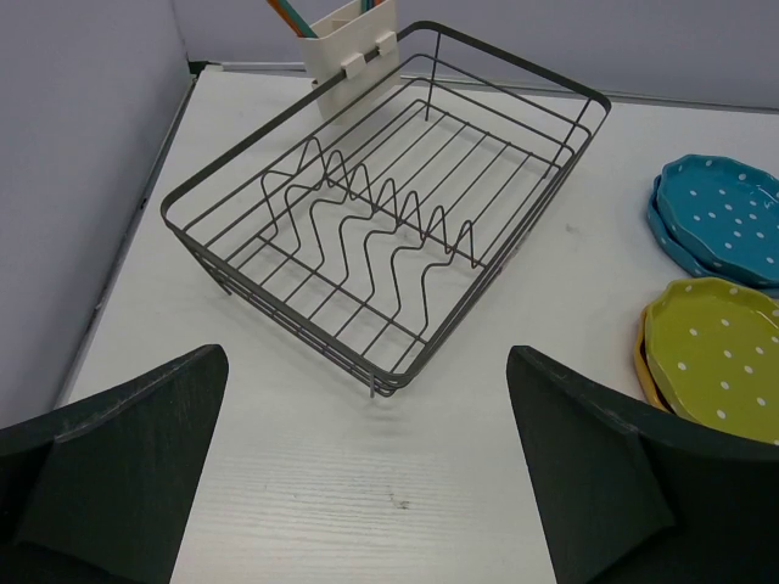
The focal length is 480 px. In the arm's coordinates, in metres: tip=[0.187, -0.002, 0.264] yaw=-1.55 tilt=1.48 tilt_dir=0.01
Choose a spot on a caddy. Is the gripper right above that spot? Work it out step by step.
Caddy: at (353, 49)
Going straight down, the gripper lands at: (356, 510)
Error right in the image ≈ -0.019 m
Error up in the image ≈ 0.422 m
Image right, in the arm's axes = (cos(yaw), sin(yaw)) = (cos(-1.55), sin(-1.55)) = (0.021, -1.000)
Image up, in the arm's axes = (-sin(yaw), cos(yaw)) = (1.000, 0.021)
Move = error right × image right + error up × image up = -0.019 × (0.021, -1.000) + 0.422 × (1.000, 0.021) = (0.422, 0.028) m
Goal = tip + move = (0.187, -0.002) + (0.422, 0.028) = (0.609, 0.026) m
Length of the move = √(0.422² + 0.028²) = 0.423 m
Lined up (within 0.02 m)? 0.423 ≥ 0.02, so no
